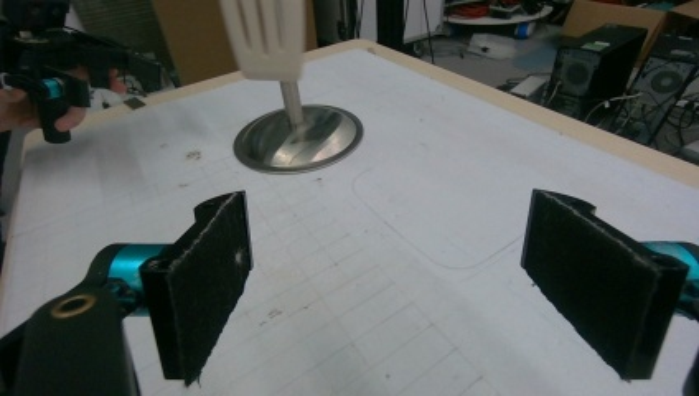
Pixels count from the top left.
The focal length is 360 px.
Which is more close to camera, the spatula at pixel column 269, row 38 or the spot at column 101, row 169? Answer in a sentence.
Of the spot at column 101, row 169 and the spatula at pixel column 269, row 38, the one nearer the lens is the spatula at pixel column 269, row 38.

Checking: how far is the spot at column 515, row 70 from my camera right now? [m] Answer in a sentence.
In camera coordinates, the spot at column 515, row 70 has a depth of 2.164 m.

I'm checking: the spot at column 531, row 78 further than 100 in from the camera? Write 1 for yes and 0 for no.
0

